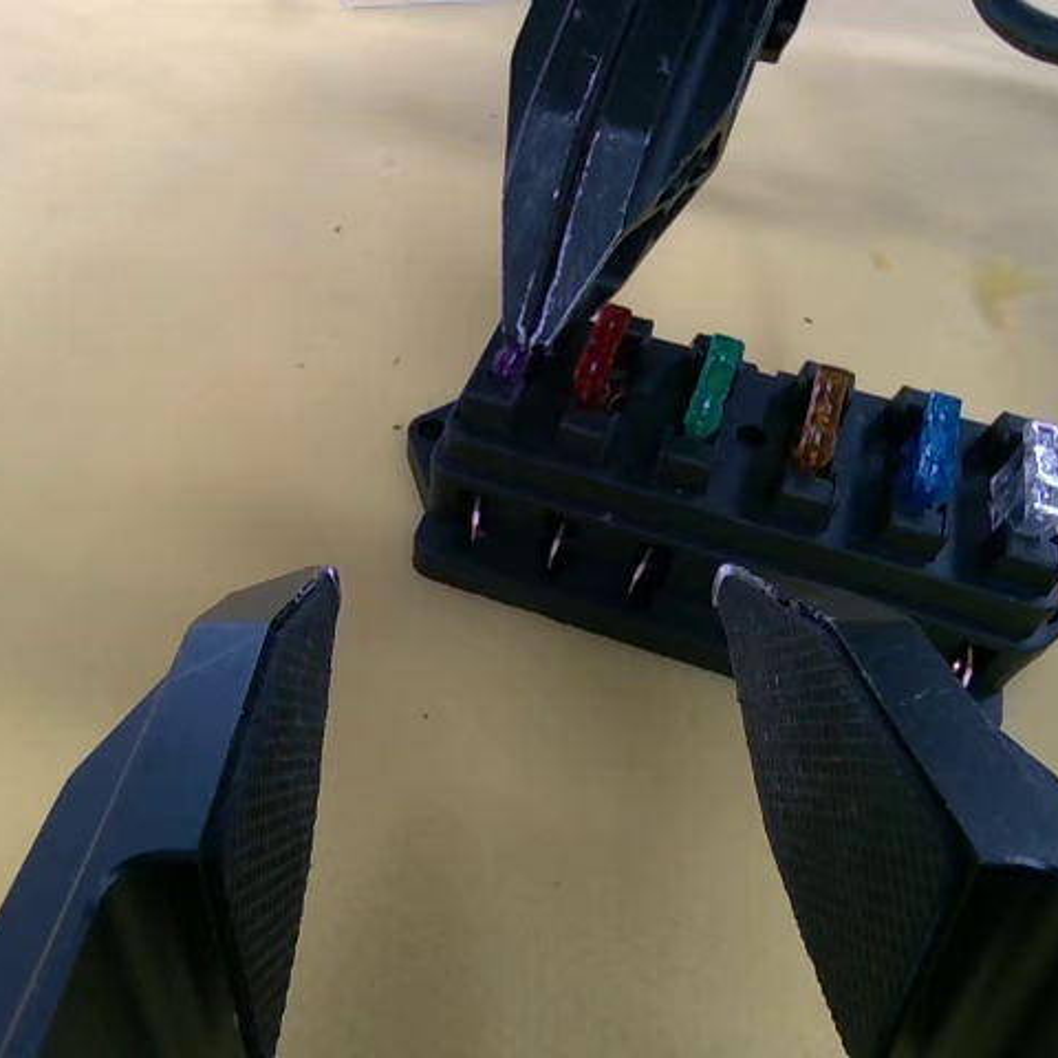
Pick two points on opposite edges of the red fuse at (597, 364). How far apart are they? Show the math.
Real size ≈ 1.6 cm
Opposite edges: (587, 406), (613, 305)
Size in the image = √((613 − 587)² + (406 − 305)²) = 104 px
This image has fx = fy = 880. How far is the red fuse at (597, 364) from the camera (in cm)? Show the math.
Distance from the camera = focal length × real size / size in the image = 880 × 1.6 / 104 = 13.5 cm
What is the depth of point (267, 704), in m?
0.070
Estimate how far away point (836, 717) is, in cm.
7.1
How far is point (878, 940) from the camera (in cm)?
6.5
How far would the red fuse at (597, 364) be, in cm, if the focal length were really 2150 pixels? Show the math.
Distance from the camera = focal length × real size / size in the image = 2150 × 1.6 / 104 = 33.1 cm
